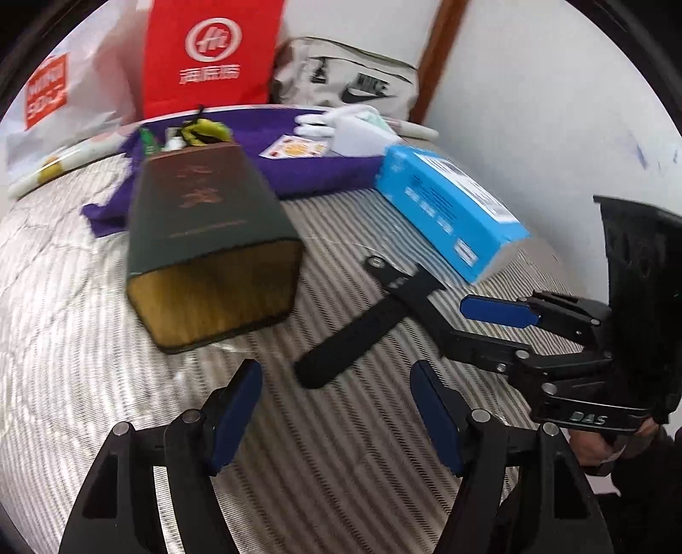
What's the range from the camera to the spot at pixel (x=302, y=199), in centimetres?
Around 23.5 centimetres.
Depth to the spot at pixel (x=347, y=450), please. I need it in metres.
0.114 metres or so.
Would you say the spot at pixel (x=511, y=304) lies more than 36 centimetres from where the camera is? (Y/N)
N
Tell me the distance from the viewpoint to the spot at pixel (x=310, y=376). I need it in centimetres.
Somewhere near 13.4 centimetres.
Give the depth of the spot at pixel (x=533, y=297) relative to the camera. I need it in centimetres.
Roughly 16.7 centimetres from the viewpoint.
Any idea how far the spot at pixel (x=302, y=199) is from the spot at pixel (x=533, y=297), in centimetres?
The distance is about 22.2 centimetres.
